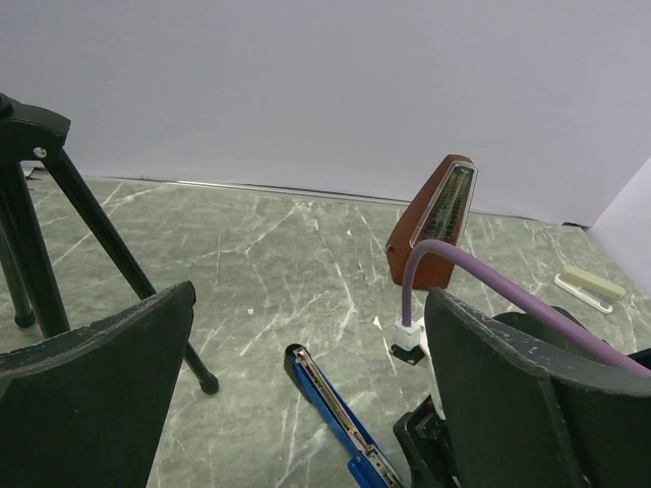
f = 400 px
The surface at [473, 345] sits 9.8 cm from the camera.
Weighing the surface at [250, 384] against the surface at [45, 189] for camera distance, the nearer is the surface at [250, 384].
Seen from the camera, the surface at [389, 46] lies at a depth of 63.4 cm.
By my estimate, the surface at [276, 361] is 48.1 cm from the camera.
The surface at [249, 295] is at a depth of 54.9 cm.
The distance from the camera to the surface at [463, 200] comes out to 57.0 cm.
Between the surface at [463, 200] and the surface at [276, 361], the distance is 34.1 cm.
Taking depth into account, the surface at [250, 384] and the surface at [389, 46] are 54.5 cm apart.
